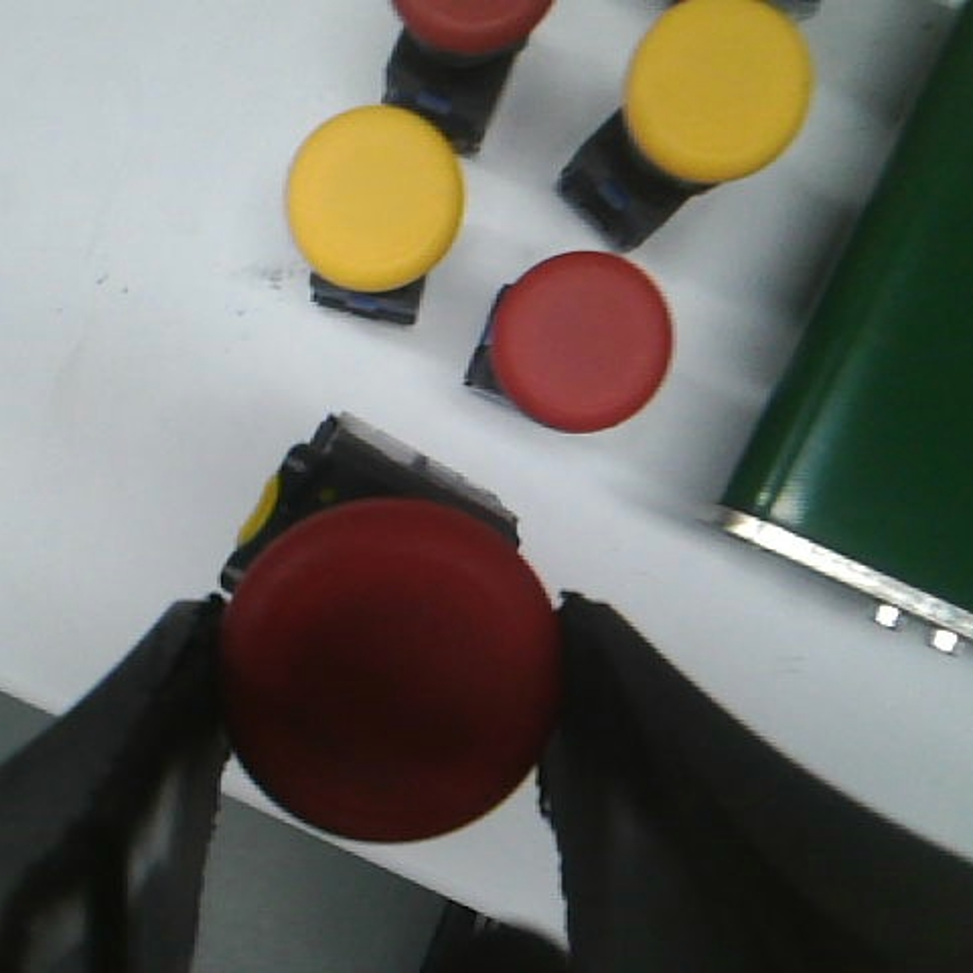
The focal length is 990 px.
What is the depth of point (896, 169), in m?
0.218
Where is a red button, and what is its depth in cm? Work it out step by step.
Pixel: (390, 633)
Edge pixels: (390, 499), (390, 840)
Size in pixels = 840 - 499 = 341 px
True size ≈ 3.8 cm
Distance from the camera = focal length × true size / size in pixels = 990 × 3.8 / 341 = 11.0 cm
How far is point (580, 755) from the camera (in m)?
0.109
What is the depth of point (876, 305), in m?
0.213
